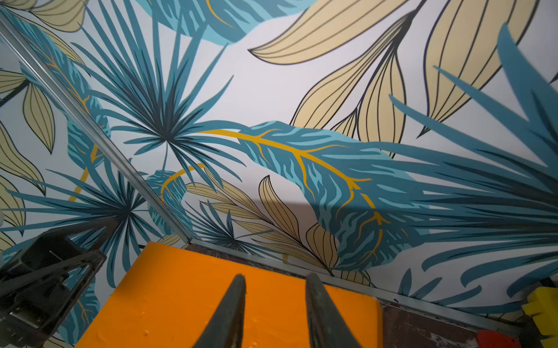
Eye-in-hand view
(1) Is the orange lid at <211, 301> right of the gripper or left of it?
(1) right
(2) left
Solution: 2
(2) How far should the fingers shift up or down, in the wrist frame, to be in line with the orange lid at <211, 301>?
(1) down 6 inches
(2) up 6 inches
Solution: 1
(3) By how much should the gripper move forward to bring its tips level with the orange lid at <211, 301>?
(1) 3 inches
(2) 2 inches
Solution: 1
